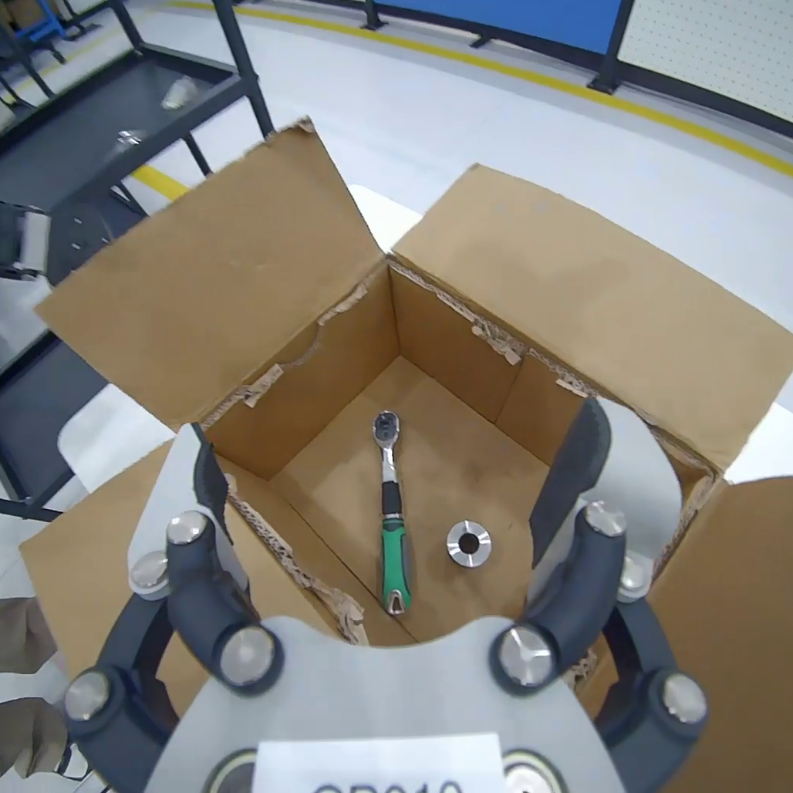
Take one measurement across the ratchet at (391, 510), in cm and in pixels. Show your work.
Physical span ≈ 19.1 cm
Edge pixels: (388, 411), (396, 615)
Span in the image = √((396 − 388)² + (615 − 411)²) = 204 px
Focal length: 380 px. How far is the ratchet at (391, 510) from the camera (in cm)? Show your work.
Distance = focal length × physical span ÷ span in the image = 380 × 19.1 ÷ 204 = 35.6 cm
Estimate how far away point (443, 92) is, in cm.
178.4
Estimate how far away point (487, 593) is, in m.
0.35
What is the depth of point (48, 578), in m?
0.22
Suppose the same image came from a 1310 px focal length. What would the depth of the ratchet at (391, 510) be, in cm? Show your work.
Distance = focal length × physical span ÷ span in the image = 1310 × 19.1 ÷ 204 = 122.7 cm
